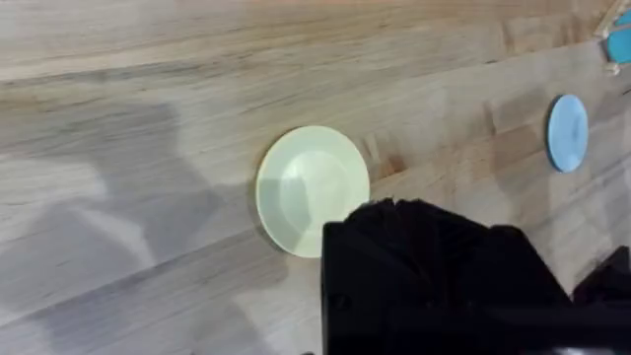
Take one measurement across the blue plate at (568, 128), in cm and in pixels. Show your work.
Real size ≈ 11.4 cm
Edges: (567, 95), (567, 172)
Apparent size = 172 - 95 = 77 px
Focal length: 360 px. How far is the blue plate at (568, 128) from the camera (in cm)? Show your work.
Depth = focal length * real size / apparent size = 360 * 11.4 / 77 = 53.3 cm
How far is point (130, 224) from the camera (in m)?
0.245
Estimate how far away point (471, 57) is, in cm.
42.6
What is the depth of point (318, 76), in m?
0.319
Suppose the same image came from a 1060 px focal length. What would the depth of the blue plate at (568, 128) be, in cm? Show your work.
Depth = focal length * real size / apparent size = 1060 * 11.4 / 77 = 156.9 cm
